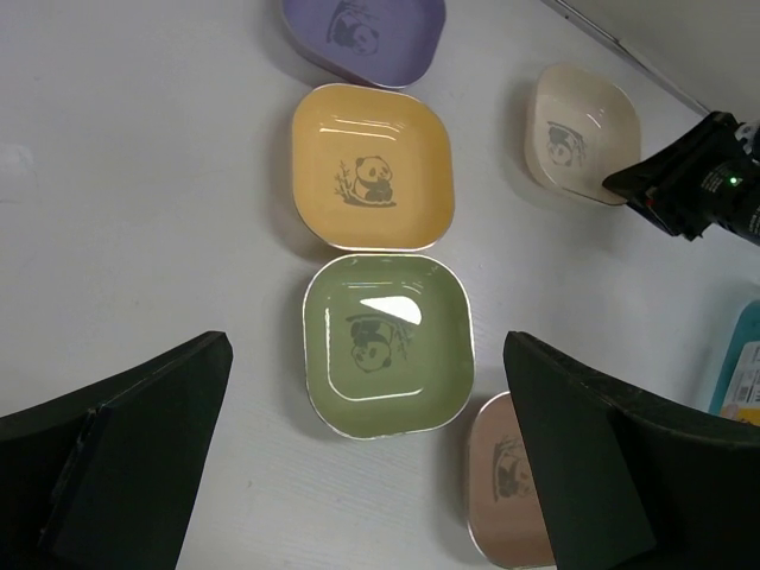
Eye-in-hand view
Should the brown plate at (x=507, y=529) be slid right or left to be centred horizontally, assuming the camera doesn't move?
left

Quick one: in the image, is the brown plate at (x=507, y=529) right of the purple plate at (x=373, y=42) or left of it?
right

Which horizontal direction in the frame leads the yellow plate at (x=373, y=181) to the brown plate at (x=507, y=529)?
right

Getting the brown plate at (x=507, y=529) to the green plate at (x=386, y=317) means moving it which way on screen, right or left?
left

